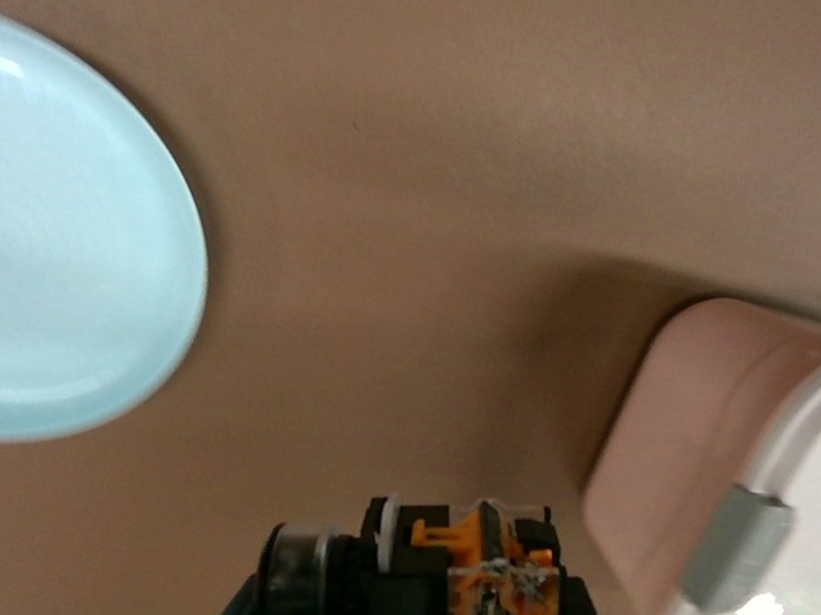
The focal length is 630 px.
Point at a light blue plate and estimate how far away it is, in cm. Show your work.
Location: (71, 247)
Opposite edges: (70, 53), (70, 432)
Size in the image = 432 − 53 = 379 px
True size ≈ 17.4 cm
Depth = focal length × true size / size in the image = 630 × 17.4 / 379 = 28.9 cm
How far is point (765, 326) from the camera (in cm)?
34.9
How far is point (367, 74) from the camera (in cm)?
29.5
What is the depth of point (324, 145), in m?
0.303
